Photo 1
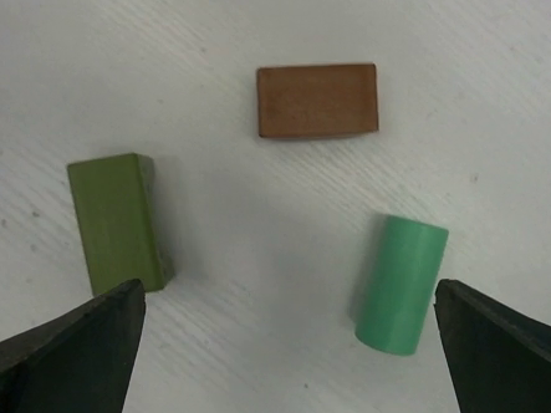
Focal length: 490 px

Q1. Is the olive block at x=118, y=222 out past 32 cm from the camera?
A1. No.

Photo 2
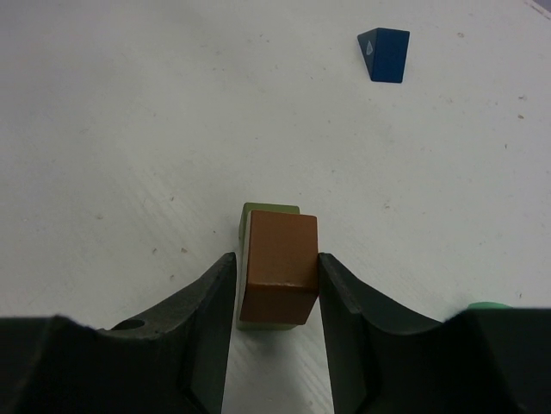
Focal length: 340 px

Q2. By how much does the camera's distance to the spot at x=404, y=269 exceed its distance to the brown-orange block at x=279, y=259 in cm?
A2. The gap is 6.6 cm.

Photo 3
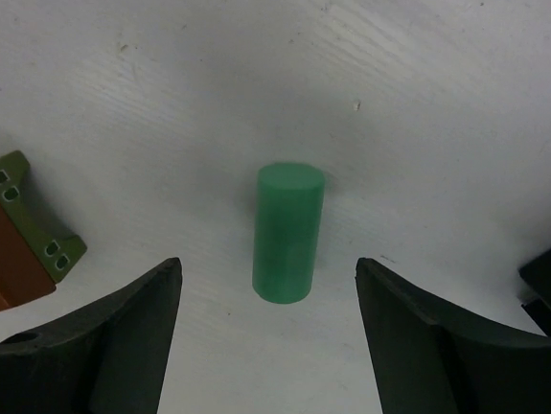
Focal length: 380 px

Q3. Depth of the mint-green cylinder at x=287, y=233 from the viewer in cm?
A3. 15.3 cm, roughly.

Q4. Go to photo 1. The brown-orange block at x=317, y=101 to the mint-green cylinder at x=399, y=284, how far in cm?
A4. Roughly 8.4 cm.

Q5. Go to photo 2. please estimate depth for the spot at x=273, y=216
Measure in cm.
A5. Approximately 15.1 cm.

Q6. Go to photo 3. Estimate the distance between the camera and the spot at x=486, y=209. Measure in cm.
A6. Maybe 17.3 cm.

